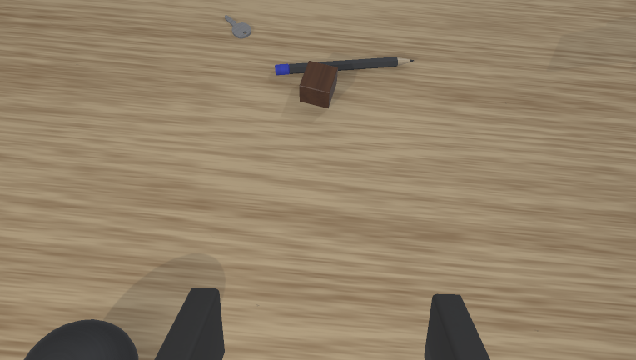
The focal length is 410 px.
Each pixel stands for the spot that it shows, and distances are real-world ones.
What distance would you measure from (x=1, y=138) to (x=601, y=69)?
0.592 metres

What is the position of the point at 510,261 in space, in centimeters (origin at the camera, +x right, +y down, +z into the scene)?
(15.8, 6.7, 33.4)

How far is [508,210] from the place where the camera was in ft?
1.163

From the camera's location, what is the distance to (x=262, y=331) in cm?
30.7

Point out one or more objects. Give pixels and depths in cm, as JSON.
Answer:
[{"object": "key", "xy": [239, 28], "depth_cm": 43.8}, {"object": "block", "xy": [318, 84], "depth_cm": 38.0}, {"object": "ball", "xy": [82, 353], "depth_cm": 24.1}, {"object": "pencil", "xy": [344, 65], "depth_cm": 41.1}]

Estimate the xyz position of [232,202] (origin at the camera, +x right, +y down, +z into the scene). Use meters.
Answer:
(-0.073, 0.019, 0.353)

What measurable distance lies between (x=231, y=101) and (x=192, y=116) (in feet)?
0.127

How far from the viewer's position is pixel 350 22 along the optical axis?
1.476 feet

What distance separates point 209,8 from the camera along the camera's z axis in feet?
1.489

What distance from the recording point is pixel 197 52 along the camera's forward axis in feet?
1.396

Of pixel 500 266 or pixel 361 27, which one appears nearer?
pixel 500 266

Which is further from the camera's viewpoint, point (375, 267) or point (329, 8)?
point (329, 8)

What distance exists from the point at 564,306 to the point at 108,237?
36.8 centimetres

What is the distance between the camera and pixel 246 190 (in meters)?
0.358

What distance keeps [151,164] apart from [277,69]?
149 millimetres

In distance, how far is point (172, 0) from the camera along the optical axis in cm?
45.8

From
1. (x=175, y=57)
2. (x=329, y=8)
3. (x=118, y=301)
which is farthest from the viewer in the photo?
(x=329, y=8)

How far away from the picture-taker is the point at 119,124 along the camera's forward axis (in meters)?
0.385
